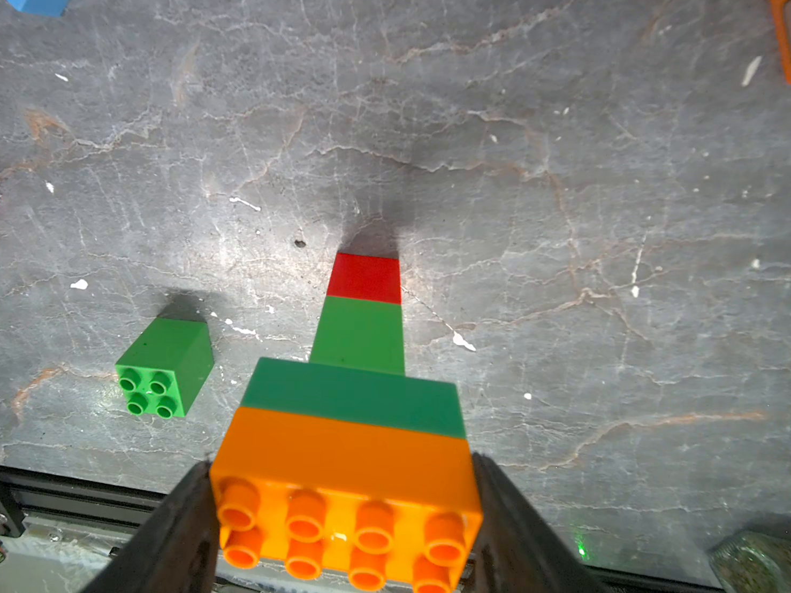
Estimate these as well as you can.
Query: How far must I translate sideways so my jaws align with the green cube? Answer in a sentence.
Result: My estimate is 0.090 m left.
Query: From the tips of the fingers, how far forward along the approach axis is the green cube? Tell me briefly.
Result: Something like 0.079 m.
